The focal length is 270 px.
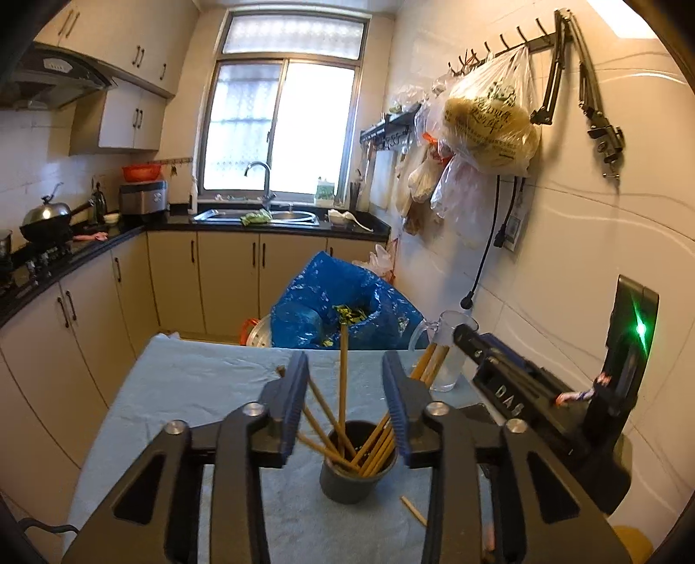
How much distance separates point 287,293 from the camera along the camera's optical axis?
2.402 feet

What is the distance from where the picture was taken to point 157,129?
1302 millimetres

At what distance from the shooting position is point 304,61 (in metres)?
1.439

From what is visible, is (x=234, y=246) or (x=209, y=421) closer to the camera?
(x=209, y=421)

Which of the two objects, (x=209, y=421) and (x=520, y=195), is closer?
(x=209, y=421)

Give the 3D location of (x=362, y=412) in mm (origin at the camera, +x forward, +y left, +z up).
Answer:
(415, -27, -208)

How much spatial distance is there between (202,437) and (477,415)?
48.7cm

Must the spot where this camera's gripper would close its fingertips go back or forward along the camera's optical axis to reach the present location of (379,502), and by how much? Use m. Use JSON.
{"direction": "forward", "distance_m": 0.133}

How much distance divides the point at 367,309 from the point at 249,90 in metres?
1.886

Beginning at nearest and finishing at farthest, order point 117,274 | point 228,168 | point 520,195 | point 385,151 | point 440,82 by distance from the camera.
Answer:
point 520,195 → point 440,82 → point 117,274 → point 385,151 → point 228,168

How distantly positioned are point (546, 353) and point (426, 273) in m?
0.619

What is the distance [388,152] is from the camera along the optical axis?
1.408m

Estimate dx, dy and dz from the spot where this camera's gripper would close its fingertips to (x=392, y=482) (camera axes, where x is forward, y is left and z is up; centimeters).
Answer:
(16.3, -6.5, -23.3)

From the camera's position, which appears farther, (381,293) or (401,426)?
(381,293)

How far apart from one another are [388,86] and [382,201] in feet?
3.131

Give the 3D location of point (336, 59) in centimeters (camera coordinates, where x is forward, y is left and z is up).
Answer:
(146.5, 7.1, 174.2)

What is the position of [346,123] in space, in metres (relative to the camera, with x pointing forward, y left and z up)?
(1.707, -0.002, 1.229)

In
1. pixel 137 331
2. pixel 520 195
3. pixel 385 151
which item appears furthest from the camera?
pixel 385 151

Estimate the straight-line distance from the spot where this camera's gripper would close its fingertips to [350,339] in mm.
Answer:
509

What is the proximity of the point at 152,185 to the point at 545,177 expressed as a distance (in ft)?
5.539

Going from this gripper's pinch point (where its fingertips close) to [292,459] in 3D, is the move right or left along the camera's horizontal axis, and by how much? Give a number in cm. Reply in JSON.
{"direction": "left", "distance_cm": 7.5}

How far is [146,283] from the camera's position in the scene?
1.259 m

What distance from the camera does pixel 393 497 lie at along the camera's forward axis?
0.888 ft

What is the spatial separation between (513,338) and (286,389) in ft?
1.985

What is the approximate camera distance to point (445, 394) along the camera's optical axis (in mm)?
477

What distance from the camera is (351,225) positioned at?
1.479 meters

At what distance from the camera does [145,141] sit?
121.0 centimetres
